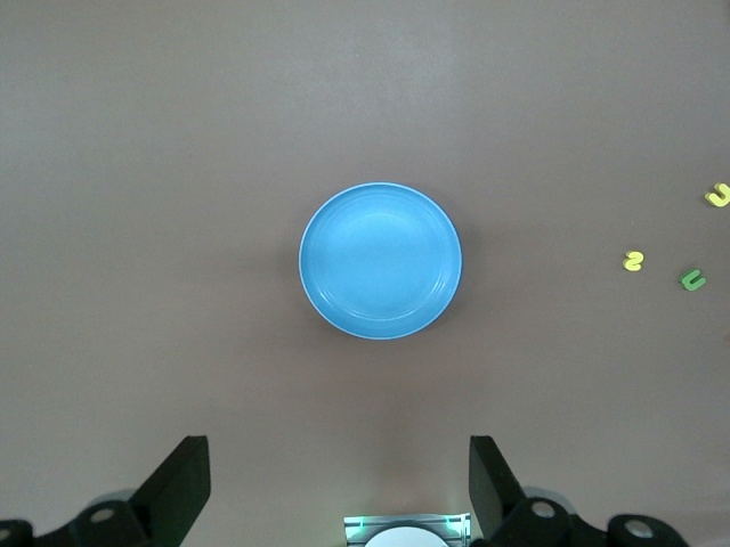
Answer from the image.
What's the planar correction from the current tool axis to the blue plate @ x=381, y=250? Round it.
right by 0.03 meters and up by 0.06 meters
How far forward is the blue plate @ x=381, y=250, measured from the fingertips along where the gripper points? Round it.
0.39 meters
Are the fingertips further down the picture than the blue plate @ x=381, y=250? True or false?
true
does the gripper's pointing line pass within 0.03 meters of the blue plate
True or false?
false
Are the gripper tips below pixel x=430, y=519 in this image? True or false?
false
